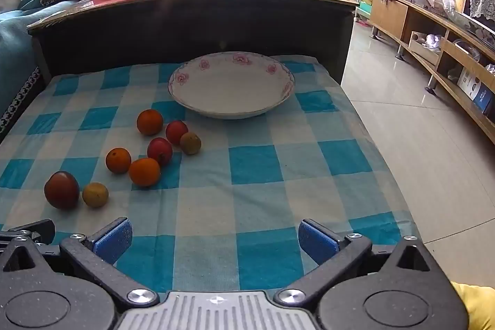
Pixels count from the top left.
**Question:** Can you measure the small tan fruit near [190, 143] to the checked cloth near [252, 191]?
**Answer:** 8.9 cm

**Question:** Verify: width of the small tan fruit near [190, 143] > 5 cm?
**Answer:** no

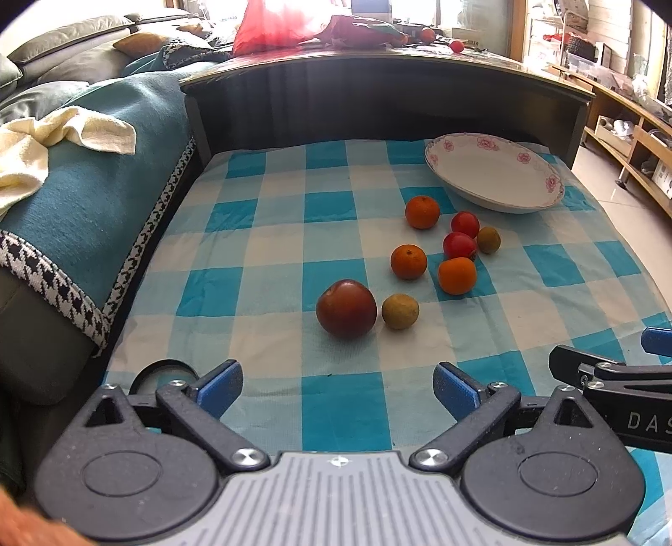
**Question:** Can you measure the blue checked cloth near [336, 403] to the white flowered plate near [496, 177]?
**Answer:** 33.5 cm

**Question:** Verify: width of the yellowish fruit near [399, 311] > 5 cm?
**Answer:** no

